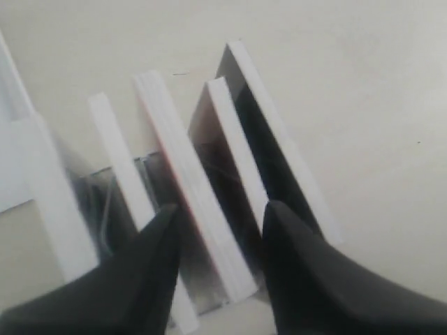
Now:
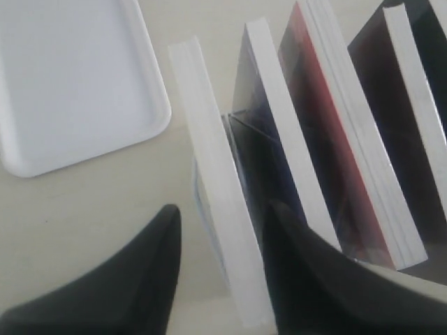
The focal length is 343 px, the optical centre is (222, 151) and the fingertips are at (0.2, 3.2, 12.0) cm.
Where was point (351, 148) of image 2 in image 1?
[189, 205]
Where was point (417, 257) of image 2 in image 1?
[249, 291]
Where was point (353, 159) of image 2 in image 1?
[192, 216]
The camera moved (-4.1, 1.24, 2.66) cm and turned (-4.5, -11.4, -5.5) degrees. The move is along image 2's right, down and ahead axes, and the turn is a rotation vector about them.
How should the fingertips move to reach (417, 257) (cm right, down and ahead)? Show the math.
In image 1: (249, 291)
Lens distortion: small
Corrected for the turn = (249, 291) rotated by (4.5, 11.4, 5.5) degrees = (305, 270)
Shift in x = 305 - 417 = -112 px
Pixels from centre = 305 - 222 = 83 px
Depth = (focal length * move right - pixels from centre * move ahead) / shift = (343 * (-4.1) - 83 * 2.66) / (-112) = (-1406.3 - 220.78) / (-112) = -1627.08 / (-112) = 14.5 cm
Right of the camera = (x - centre x) * depth / focal length = (417 - 222) * 14.5 / 343 = 8.2 cm
Down from the camera = (y - centre y) * depth / focal length = (257 - 151) * 14.5 / 343 = 4.5 cm
From the fingertips = (right, down, depth) - fingertips = (8.2, 4.5, 14.5) - (0.2, 3.2, 12.0) = (8.0, 1.3, 2.5) cm
Between the fingers? no
